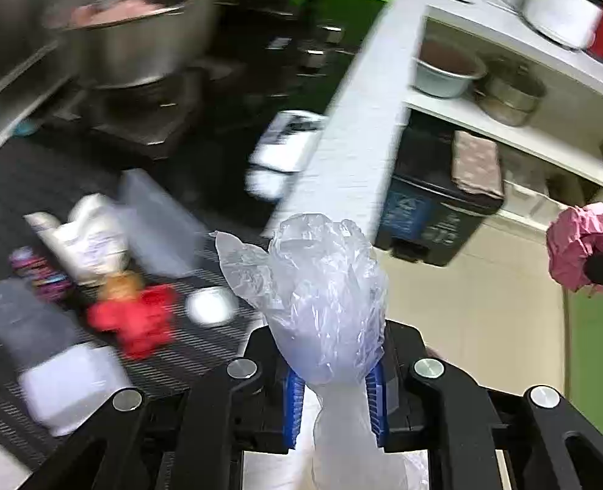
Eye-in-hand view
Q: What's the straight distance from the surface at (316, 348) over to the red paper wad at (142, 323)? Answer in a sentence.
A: It's about 216mm.
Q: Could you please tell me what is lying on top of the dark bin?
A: A brownish-pink cloth is lying on top of the dark bin.
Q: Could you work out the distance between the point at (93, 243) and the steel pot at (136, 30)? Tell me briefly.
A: Roughly 207mm.
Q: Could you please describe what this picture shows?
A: A black gripper holds a crumpled, translucent white plastic bag in a kitchen, with assorted items on a dark striped surface, a stove with a metal pot, and a bin near some shelves.
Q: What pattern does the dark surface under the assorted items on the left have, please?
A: Thin parallel stripes
